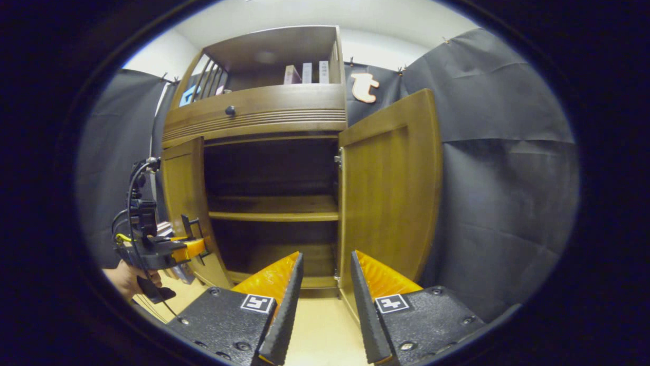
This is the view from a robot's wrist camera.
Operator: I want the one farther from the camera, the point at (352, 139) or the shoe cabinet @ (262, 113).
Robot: the shoe cabinet @ (262, 113)
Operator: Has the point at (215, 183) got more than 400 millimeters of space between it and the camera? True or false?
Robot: true
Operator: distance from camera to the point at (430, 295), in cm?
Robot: approx. 5.5 centimeters
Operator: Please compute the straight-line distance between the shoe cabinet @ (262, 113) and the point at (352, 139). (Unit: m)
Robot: approx. 0.214 meters
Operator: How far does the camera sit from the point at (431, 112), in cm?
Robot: approx. 9.5 centimeters
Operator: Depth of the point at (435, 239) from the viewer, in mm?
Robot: approx. 642 millimeters
